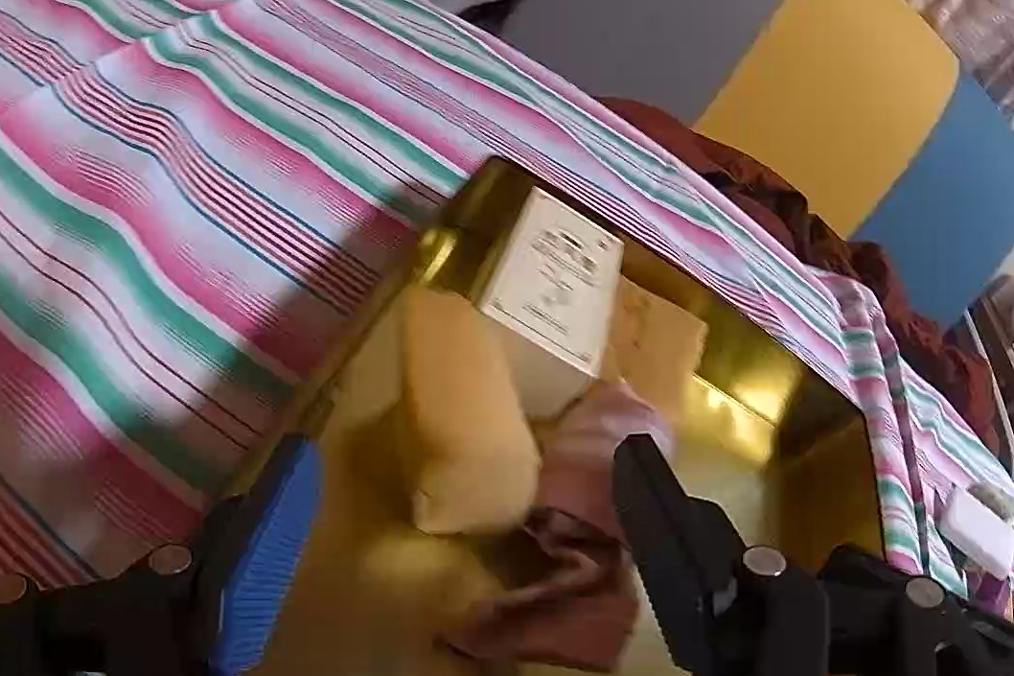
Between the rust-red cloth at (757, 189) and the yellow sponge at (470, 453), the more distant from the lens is the rust-red cloth.
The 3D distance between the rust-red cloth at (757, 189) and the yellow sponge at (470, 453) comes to 0.67 m.
